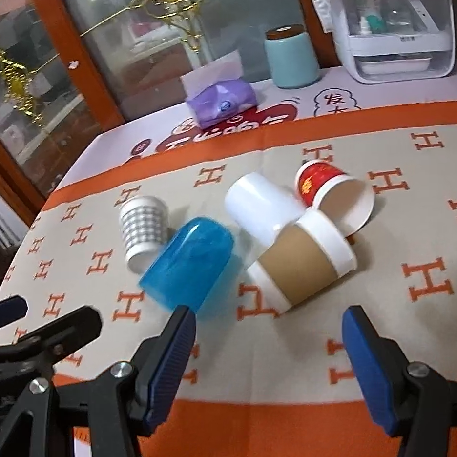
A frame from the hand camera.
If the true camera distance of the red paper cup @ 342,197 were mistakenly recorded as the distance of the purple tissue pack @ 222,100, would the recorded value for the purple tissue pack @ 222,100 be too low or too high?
Too low
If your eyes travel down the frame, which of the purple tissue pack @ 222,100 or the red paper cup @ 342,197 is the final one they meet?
The red paper cup
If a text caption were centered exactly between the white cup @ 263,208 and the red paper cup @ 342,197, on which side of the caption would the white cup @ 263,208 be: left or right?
Left
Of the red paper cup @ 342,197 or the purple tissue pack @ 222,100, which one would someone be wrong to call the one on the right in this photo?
The purple tissue pack
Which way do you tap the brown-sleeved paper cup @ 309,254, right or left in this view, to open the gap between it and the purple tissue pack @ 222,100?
Right
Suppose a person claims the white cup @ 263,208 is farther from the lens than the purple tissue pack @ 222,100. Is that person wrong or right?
Wrong
